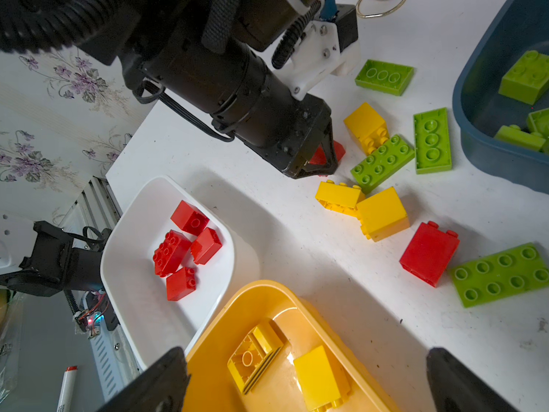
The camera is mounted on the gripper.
If the arm must grab whichever item is horizontally nearer the left edge of the image, which does it take, the green brick at <509, 273> or the yellow brick at <364, 123>?
(a) the yellow brick
(b) the green brick

a

Would shifting the green brick at <509, 273> to the right, in the camera's view, reduce its clearance from the yellow brick at <364, 123>?
(a) yes
(b) no

b

Suppose the photo is turned upside down. Does the green brick at <509, 273> end up nearer the top than the yellow brick at <364, 123>?
(a) no
(b) yes

b

